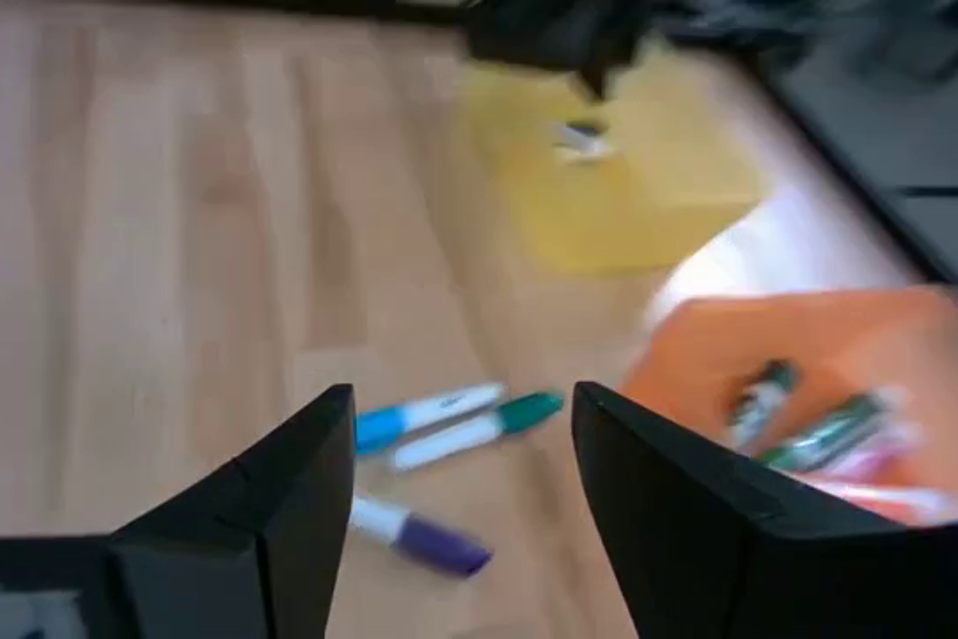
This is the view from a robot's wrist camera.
If the photo is revealed on screen with a downward wipe, which of the purple-capped marker near 433,544 or the blue-capped marker near 385,423 shows up first?
the blue-capped marker

Taking image rows numbered from the bottom, is the row of the green-capped marker near 524,410 minus the row of the purple-capped marker near 433,544 positive or negative?
positive

